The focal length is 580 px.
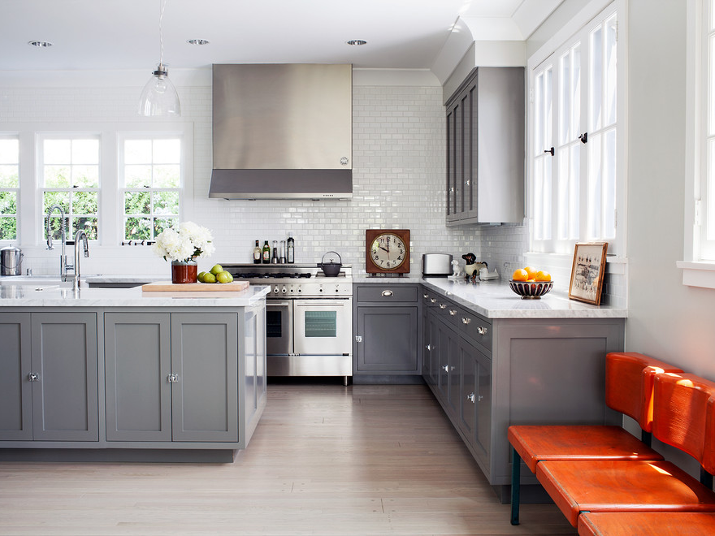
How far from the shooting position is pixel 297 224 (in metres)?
6.00

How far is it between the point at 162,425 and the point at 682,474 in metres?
2.53

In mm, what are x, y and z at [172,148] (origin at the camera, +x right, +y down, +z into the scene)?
(-1921, -1245, 6026)

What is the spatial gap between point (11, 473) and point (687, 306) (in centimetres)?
348

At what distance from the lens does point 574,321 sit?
283cm

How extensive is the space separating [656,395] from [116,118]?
550cm

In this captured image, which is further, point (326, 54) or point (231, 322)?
point (326, 54)

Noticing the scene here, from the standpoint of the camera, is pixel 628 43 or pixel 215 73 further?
pixel 215 73

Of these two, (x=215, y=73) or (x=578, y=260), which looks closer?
(x=578, y=260)

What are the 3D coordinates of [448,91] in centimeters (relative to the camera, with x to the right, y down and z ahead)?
(88, -171, 567)

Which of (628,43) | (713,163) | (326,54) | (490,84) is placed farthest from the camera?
(326,54)

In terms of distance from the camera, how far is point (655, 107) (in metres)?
2.65

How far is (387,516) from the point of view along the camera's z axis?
272cm

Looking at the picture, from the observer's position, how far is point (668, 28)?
2.54 metres

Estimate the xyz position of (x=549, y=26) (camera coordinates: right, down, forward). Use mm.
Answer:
(1295, -1631, 3964)

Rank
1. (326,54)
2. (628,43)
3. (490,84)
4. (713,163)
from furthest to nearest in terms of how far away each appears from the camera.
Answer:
(326,54) → (490,84) → (628,43) → (713,163)

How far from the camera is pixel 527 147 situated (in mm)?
4417

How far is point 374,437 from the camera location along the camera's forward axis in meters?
3.85

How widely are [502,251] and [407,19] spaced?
209 centimetres

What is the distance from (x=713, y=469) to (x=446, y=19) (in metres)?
3.77

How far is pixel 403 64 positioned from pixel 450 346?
3082 millimetres

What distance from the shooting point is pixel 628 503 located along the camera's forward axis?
6.13ft

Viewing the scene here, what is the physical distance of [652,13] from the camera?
267 centimetres
